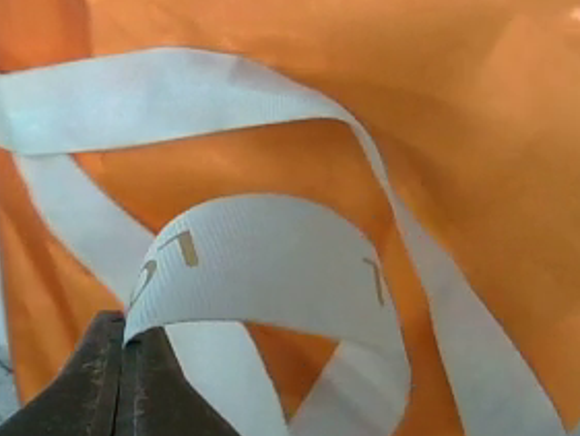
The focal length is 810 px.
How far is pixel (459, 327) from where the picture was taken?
24cm
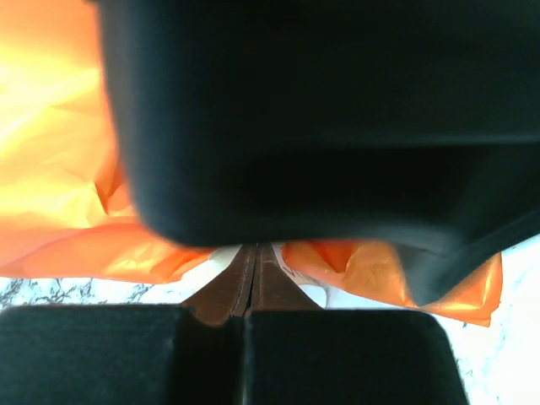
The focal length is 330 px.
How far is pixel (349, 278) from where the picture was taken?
16cm
